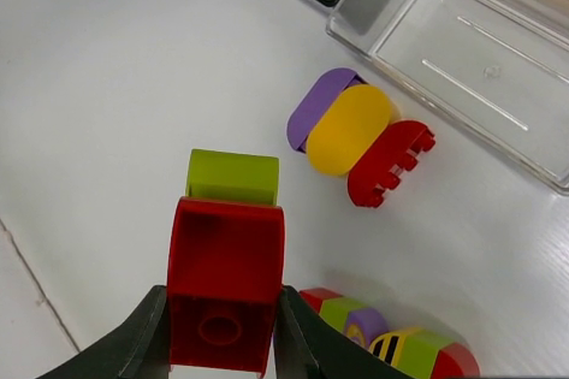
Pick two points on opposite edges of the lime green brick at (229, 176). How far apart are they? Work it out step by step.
Physical size ≈ 3.1 cm
Edges: (187, 172), (278, 182)
Apparent size = sqrt((278 - 187)^2 + (182 - 172)^2) = 92 px
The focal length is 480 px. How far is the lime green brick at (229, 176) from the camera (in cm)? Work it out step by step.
Depth = focal length * physical size / apparent size = 480 * 3.1 / 92 = 16.2 cm
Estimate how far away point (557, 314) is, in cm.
27.0
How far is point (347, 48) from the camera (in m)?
0.334
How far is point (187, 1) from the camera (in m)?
0.406
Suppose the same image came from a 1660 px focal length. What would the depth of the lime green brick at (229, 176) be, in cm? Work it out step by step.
Depth = focal length * physical size / apparent size = 1660 * 3.1 / 92 = 55.9 cm
